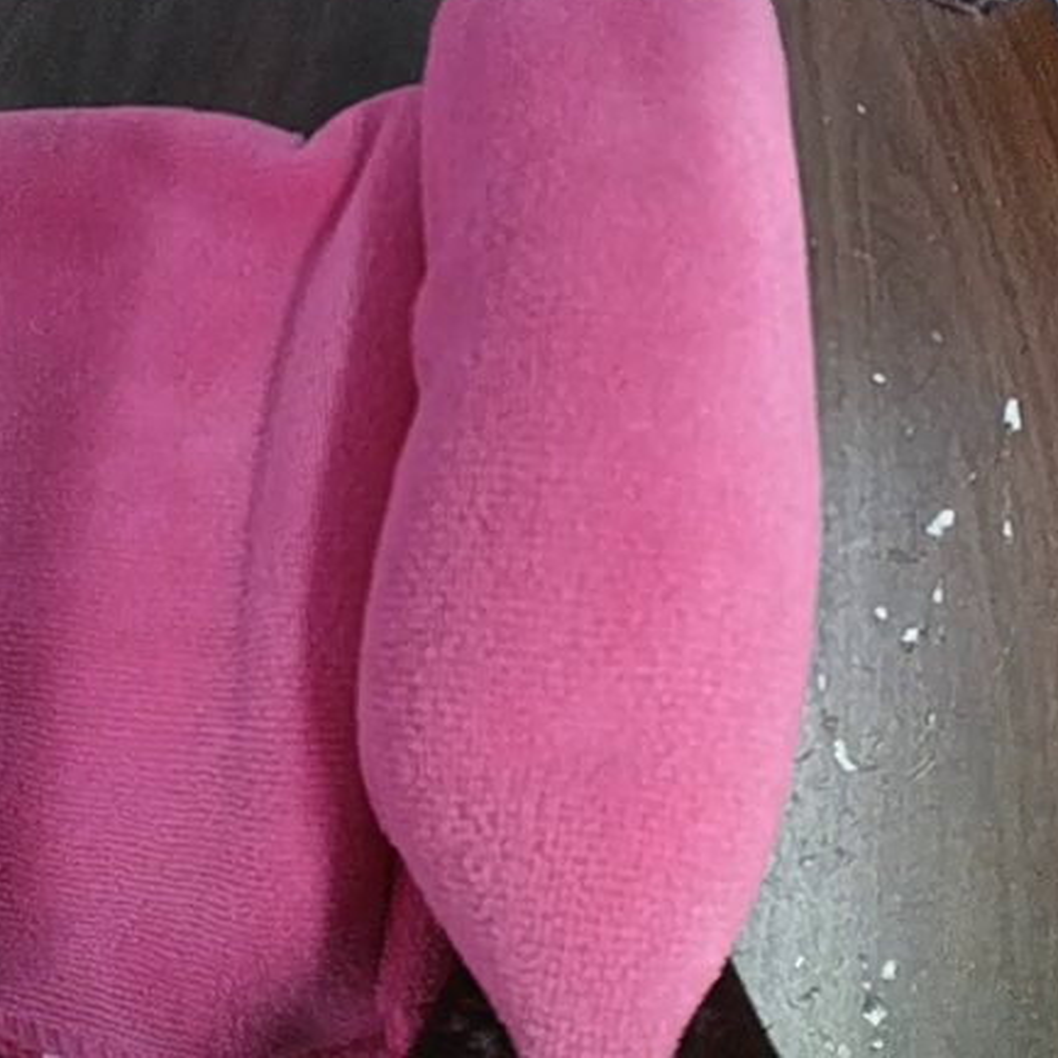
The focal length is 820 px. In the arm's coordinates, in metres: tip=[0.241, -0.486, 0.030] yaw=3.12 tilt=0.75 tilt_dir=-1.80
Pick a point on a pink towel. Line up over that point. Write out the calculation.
Pink towel: at (301, 531)
Spot straight below the gripper: (566, 894)
Error right in the image ≈ -0.038 m
Error up in the image ≈ 0.048 m
Image right, in the arm's axes = (cos(yaw), sin(yaw)) = (cos(3.12), sin(3.12)) = (-1.000, 0.022)
Image up, in the arm's axes = (-sin(yaw), cos(yaw)) = (-0.022, -1.000)
Move = error right × image right + error up × image up = -0.038 × (-1.000, 0.022) + 0.048 × (-0.022, -1.000) = (0.037, -0.049) m
Goal = tip + move = (0.241, -0.486) + (0.037, -0.049) = (0.278, -0.535) m
Length of the move = √(0.037² + (-0.049)²) = 0.061 m
Lined up already (within 0.02 m)? 0.061 ≥ 0.02, so no
